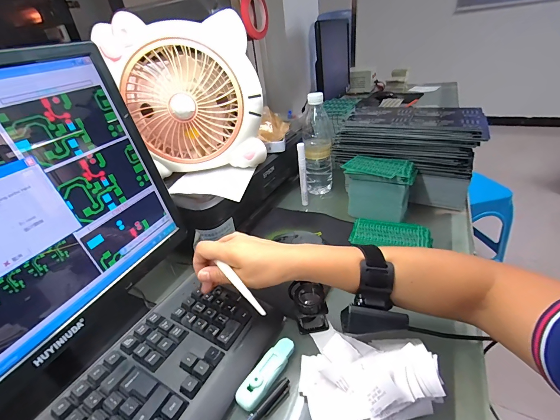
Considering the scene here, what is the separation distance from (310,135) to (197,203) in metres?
0.30

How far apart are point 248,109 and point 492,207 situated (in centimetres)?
114.8

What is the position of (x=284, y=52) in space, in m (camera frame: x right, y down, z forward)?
(0.026, -0.979, 1.777)

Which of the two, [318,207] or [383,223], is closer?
[383,223]

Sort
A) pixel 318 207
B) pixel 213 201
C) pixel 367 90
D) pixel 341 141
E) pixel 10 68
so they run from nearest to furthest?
pixel 10 68
pixel 213 201
pixel 341 141
pixel 318 207
pixel 367 90

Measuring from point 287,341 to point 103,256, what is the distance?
0.851 feet

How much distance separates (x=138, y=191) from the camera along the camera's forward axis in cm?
41.1

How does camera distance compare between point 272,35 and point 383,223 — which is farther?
point 272,35

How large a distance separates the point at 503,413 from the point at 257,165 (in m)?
1.12

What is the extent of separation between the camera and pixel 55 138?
32.2 centimetres

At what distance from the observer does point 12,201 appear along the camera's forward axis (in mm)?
290

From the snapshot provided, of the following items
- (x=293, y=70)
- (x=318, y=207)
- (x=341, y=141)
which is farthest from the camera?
(x=293, y=70)

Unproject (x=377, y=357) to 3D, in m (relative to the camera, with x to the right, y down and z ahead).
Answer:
(0.109, 0.163, 0.317)

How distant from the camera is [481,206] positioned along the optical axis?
119.5 centimetres

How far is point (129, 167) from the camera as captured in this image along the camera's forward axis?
40.0cm

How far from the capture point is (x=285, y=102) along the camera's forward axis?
6.602 ft

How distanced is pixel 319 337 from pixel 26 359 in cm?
32.3

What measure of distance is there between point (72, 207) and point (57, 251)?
0.172 ft

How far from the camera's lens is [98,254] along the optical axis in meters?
0.36

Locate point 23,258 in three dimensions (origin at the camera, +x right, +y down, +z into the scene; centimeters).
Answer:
(-26.7, 5.1, 29.9)

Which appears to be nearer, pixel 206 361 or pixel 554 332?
pixel 554 332

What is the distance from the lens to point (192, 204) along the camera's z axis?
471 millimetres

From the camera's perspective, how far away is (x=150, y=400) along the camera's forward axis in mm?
299
